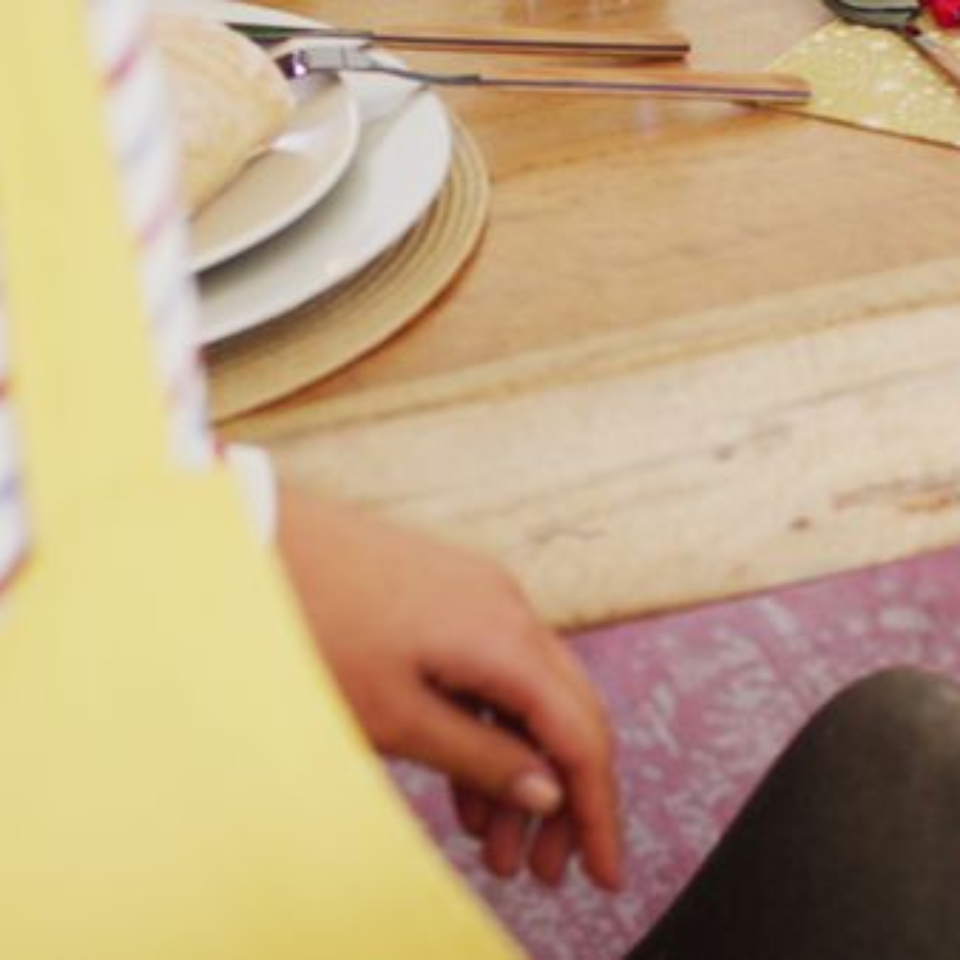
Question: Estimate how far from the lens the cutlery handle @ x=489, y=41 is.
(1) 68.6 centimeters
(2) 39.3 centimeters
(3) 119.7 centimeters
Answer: 3

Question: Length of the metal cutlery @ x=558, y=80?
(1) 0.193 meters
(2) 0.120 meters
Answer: 1

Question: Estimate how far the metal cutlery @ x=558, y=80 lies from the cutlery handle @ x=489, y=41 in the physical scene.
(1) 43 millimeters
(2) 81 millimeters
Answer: 1

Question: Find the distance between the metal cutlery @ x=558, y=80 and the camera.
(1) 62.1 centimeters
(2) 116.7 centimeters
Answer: 2

